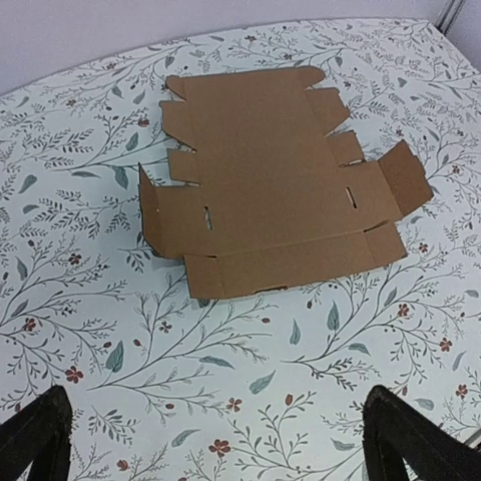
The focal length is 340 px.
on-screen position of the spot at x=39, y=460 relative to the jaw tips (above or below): Below
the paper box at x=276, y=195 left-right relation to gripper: Right
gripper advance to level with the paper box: 0.312 m
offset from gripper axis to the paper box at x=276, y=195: Right 0.068 m, then down 0.036 m
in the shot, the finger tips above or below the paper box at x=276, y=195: Below
